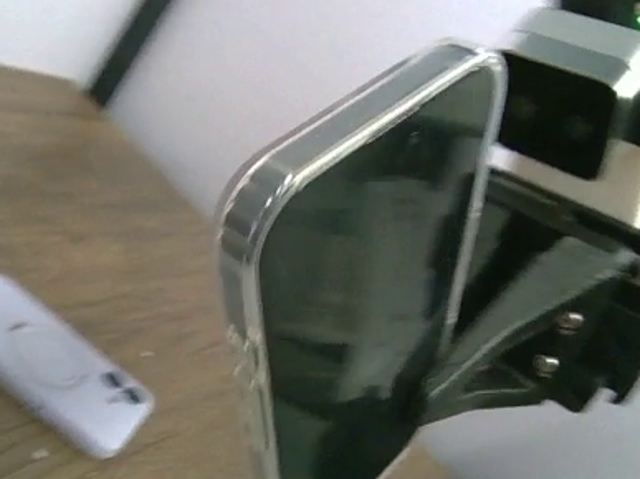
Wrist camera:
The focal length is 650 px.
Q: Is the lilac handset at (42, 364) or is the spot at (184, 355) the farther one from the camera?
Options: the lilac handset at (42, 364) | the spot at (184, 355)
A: the spot at (184, 355)
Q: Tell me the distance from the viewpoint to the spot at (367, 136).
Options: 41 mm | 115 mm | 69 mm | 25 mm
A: 115 mm
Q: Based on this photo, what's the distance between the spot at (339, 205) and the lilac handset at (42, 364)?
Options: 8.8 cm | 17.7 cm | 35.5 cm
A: 35.5 cm
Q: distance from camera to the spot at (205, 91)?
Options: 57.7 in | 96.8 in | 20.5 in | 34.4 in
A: 34.4 in
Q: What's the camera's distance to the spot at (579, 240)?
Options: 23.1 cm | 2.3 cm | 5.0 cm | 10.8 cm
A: 23.1 cm
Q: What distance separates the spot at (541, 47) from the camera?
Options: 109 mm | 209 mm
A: 209 mm
